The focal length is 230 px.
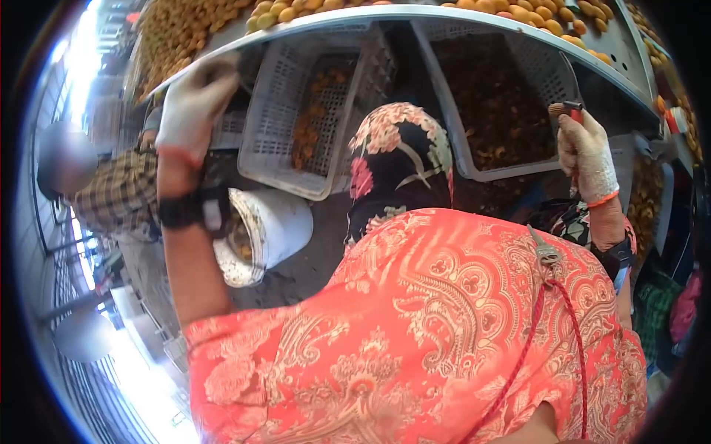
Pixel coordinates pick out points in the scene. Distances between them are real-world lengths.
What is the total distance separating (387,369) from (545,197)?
2.424 feet

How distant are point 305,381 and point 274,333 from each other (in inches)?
2.21

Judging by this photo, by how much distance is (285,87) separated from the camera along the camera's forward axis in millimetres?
671

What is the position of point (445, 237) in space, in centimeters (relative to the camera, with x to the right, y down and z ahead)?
(6.6, 1.5, 17.5)

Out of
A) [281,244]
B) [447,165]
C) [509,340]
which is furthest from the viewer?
[281,244]

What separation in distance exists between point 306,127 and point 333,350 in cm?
82.1

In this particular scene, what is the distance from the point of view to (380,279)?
169 mm

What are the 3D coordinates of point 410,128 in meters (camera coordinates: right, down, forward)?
(0.059, -0.111, 0.262)

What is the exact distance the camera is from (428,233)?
187 millimetres

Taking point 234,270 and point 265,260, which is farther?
point 234,270

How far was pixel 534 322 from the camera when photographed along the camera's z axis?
0.11 meters

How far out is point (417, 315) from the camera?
0.459ft

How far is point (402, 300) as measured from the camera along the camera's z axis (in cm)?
15.0

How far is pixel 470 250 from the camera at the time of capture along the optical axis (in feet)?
0.52

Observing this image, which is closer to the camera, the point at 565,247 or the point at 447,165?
the point at 565,247

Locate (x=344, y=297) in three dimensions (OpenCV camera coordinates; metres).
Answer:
(-0.014, 0.061, 0.167)

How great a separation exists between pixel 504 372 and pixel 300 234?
2.585ft

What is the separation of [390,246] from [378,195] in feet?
0.41

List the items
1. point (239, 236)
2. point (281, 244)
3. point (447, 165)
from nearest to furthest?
1. point (447, 165)
2. point (281, 244)
3. point (239, 236)

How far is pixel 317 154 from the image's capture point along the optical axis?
0.82m

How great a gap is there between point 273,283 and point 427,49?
3.860 feet

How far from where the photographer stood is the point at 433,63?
39.2 cm

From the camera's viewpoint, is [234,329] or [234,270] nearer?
[234,329]
